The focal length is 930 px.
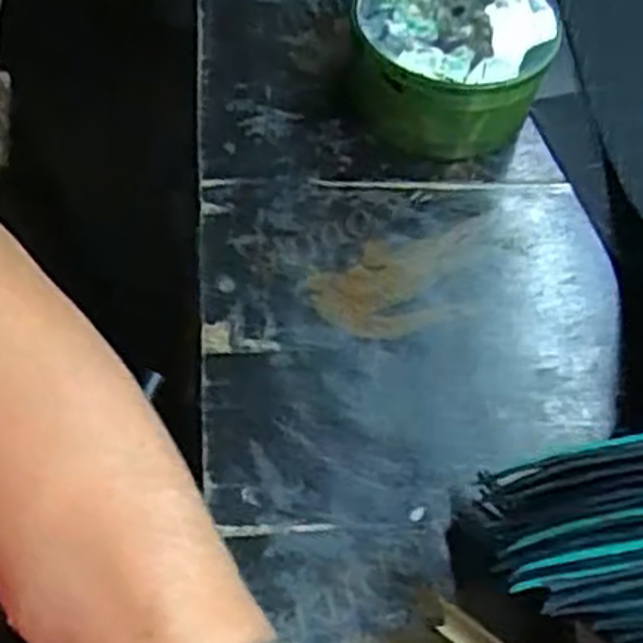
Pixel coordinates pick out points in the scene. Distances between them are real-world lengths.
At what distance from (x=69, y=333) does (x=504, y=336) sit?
205 mm

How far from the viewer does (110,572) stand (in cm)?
26.6

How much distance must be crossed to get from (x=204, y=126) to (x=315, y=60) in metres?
0.080

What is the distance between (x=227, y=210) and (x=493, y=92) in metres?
0.140

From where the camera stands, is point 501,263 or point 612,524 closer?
point 612,524

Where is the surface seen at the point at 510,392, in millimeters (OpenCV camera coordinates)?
(82, 31, 410)

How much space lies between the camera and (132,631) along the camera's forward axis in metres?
0.260

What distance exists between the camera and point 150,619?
26.0 centimetres

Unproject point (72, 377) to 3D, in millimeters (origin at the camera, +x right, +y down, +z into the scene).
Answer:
(-79, 18, 292)

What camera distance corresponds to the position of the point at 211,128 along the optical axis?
49.1 cm

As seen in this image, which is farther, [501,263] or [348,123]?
[348,123]

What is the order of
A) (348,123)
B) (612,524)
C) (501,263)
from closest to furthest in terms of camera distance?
(612,524), (501,263), (348,123)

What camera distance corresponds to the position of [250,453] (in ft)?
1.256

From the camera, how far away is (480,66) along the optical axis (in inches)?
17.37

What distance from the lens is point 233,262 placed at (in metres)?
0.443

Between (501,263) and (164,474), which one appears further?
(501,263)

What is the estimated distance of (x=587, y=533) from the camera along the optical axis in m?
0.291

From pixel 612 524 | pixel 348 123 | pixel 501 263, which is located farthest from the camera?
pixel 348 123

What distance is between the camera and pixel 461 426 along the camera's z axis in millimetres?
397

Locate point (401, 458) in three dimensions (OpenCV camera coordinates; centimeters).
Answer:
(3.3, 5.7, 39.0)

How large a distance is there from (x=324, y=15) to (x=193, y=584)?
0.384 m

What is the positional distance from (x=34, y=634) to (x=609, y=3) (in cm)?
48.0

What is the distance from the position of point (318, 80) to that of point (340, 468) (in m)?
0.230
